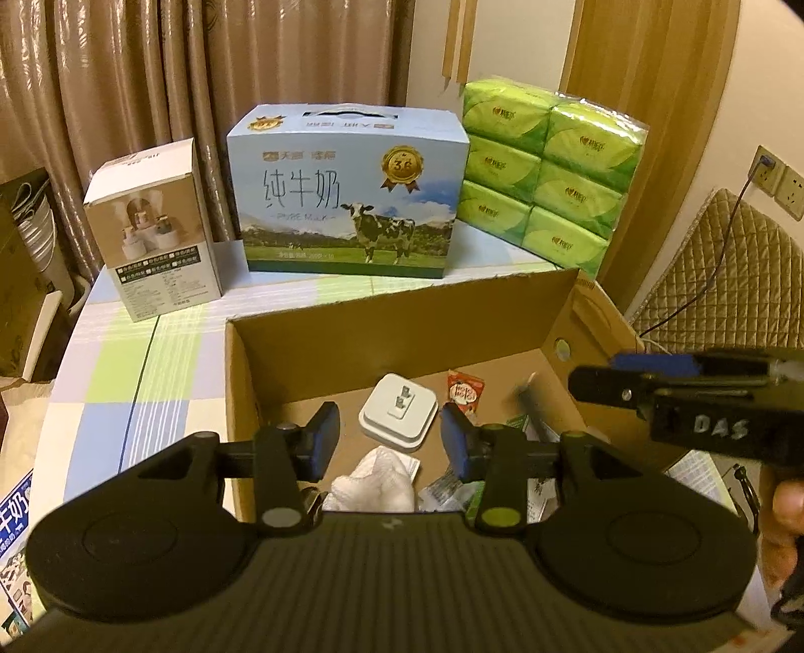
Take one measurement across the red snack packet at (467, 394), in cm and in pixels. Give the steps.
Actual size: about 3.4 cm
Edges: (447, 388), (479, 398)
Apparent size = sqrt((479 - 447)^2 + (398 - 388)^2) = 34 px
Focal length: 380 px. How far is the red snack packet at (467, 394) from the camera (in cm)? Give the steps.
Distance from the camera = focal length * actual size / apparent size = 380 * 3.4 / 34 = 38.0 cm
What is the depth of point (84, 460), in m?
0.276
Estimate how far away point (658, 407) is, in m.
0.123
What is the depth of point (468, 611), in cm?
4.0
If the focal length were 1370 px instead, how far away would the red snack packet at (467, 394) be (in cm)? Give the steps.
Distance from the camera = focal length * actual size / apparent size = 1370 * 3.4 / 34 = 137.0 cm
